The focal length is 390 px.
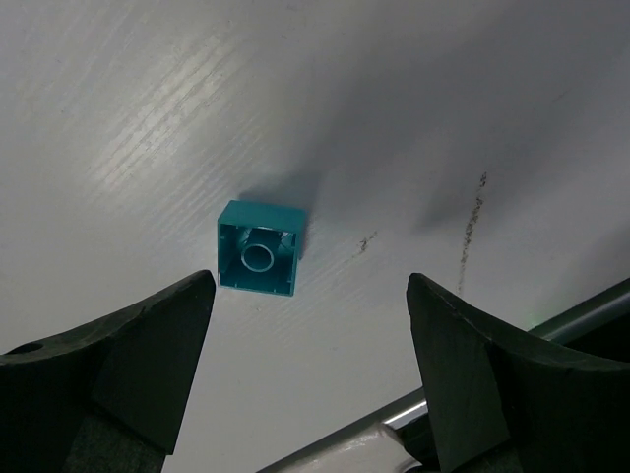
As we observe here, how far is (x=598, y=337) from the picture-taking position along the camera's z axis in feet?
0.610

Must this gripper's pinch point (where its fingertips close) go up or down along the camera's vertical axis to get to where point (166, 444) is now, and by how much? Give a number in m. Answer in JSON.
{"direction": "down", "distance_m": 0.040}

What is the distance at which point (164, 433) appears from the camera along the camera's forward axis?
4.14 inches

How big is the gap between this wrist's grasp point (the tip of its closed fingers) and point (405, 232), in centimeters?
4.8

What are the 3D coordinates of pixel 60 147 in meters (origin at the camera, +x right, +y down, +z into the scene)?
(-0.107, -0.036, 0.156)

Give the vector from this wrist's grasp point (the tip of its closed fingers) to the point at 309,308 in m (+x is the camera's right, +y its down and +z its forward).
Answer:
(-0.001, 0.018, 0.039)

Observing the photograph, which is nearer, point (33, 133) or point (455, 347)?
point (455, 347)

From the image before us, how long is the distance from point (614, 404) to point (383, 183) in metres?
0.118

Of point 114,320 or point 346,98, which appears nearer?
point 114,320

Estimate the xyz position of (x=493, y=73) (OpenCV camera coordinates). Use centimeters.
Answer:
(6.0, -5.7, 13.5)

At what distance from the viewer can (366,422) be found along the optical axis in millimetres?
228

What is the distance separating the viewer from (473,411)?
8.0 centimetres

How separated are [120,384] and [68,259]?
0.128 meters

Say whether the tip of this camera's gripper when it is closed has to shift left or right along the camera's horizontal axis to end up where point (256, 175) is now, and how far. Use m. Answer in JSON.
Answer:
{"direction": "left", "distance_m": 0.022}

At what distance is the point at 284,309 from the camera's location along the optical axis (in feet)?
0.623

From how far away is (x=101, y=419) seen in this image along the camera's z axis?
0.076 m

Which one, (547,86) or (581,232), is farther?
(581,232)

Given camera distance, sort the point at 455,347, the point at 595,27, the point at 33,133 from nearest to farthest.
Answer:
the point at 455,347 < the point at 595,27 < the point at 33,133

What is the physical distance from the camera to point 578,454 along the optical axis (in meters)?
0.053

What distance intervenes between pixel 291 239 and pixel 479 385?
0.320 ft

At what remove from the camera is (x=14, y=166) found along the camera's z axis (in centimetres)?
16.1

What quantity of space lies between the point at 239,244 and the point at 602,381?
13.7 centimetres

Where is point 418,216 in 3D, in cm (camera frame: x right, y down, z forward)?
(4.0, -0.8, 16.2)

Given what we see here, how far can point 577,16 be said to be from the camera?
0.125 m

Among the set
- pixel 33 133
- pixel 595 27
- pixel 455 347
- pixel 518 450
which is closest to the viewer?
pixel 518 450

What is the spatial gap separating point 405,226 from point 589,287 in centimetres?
9.1
